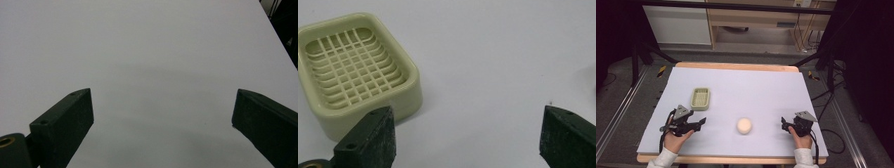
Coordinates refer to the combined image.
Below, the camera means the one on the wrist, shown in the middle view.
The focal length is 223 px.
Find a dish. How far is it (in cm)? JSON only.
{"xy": [354, 71], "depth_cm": 19.9}
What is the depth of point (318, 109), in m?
0.154
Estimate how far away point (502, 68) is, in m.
0.235
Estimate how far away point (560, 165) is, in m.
0.087
